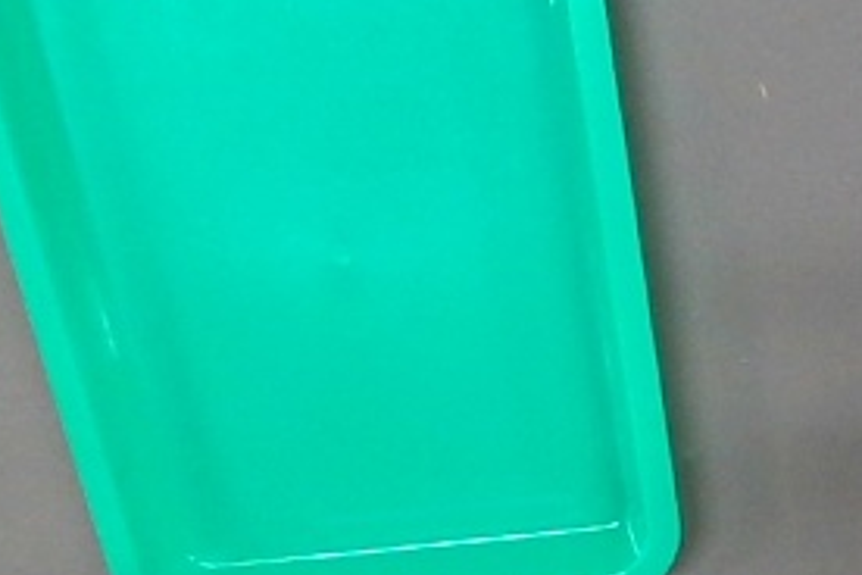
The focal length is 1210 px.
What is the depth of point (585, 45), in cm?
46.2
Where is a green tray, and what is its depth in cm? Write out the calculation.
Position in the image: (292, 98)
Endpoints: (24, 286), (627, 185)
Span in pixels = √((627 − 24)² + (286 − 185)²) = 611 px
Physical span ≈ 26.2 cm
Depth = focal length × physical span / span in pixels = 1210 × 26.2 / 611 = 51.9 cm
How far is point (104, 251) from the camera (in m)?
0.534
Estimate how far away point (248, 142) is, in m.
0.513
